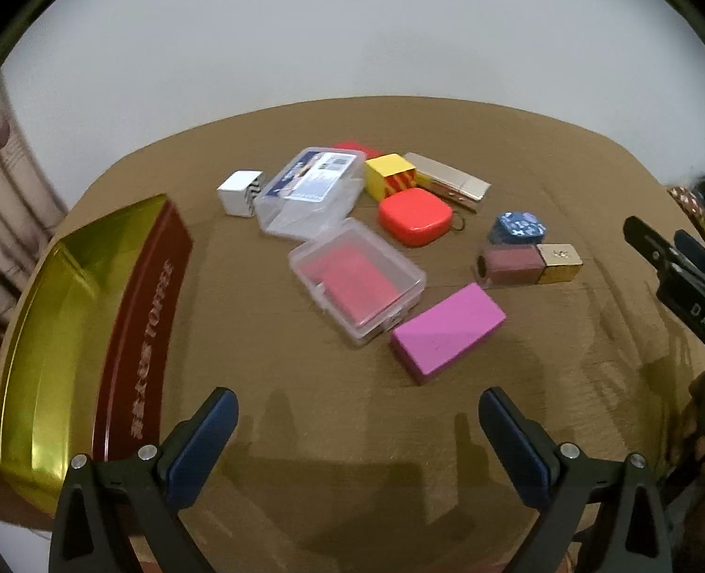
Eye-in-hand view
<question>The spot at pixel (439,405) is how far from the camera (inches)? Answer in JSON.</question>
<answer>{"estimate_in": 4.9}</answer>
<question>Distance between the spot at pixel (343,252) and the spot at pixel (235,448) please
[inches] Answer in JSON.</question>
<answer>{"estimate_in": 4.8}</answer>
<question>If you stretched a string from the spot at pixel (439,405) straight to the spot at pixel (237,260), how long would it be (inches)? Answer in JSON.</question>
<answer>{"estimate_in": 6.3}</answer>
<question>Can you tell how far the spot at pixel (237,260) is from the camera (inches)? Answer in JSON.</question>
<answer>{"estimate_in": 7.6}</answer>
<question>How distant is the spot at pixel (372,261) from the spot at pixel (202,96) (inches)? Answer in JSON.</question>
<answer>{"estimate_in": 19.1}</answer>
